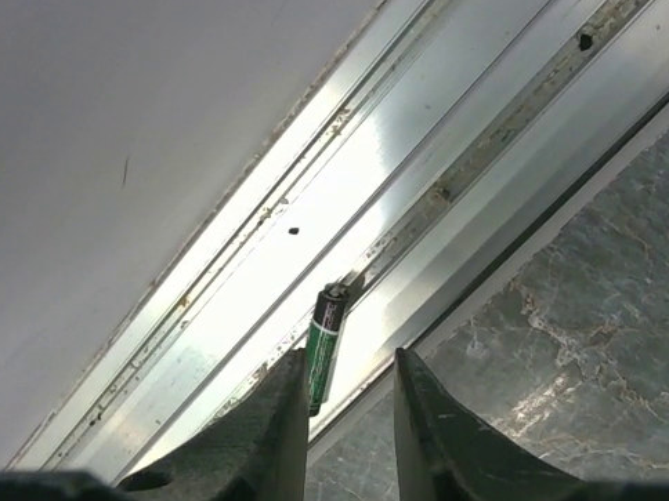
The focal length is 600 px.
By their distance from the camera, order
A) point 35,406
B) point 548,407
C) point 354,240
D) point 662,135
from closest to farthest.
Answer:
point 662,135
point 548,407
point 354,240
point 35,406

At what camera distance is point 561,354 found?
16.4 cm

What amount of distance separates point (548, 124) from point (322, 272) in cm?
8.2

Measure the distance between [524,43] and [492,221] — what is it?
49mm

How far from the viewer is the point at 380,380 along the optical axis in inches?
7.25

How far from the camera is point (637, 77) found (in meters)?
0.153

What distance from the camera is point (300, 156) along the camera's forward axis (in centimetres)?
20.6

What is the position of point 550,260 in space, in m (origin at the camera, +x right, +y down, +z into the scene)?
(0.058, 0.003, 0.159)

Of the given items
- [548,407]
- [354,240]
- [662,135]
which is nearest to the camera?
[662,135]

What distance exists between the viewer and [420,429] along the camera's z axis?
0.090 meters

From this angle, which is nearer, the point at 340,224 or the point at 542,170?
the point at 542,170

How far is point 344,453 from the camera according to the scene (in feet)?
0.609

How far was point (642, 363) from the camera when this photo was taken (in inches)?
6.30

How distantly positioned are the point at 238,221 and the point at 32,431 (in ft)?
0.450

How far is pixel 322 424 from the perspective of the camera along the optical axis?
0.192 metres

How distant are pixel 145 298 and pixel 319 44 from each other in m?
0.115

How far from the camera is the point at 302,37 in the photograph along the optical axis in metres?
0.194

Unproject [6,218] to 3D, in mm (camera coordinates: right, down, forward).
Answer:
(-127, -12, 236)

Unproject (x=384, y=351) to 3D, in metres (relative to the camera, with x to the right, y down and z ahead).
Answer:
(0.016, 0.032, 0.186)

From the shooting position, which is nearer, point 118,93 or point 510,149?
point 510,149

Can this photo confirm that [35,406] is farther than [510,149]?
Yes

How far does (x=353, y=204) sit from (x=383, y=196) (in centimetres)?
2.0

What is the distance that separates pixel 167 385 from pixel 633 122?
189 mm
